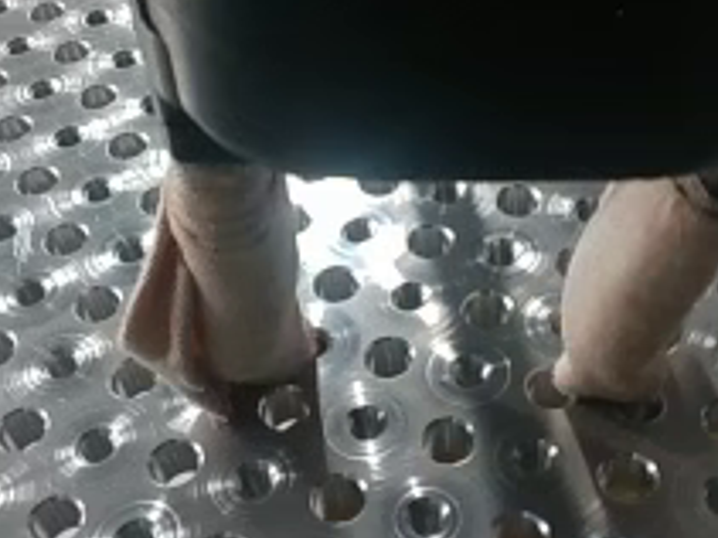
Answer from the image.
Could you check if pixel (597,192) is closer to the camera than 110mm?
No
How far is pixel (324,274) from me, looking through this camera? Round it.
19cm
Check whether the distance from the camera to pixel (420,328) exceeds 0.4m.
No
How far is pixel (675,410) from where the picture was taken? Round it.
17cm
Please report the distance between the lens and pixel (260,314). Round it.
15cm
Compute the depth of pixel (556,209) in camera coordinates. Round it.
20cm
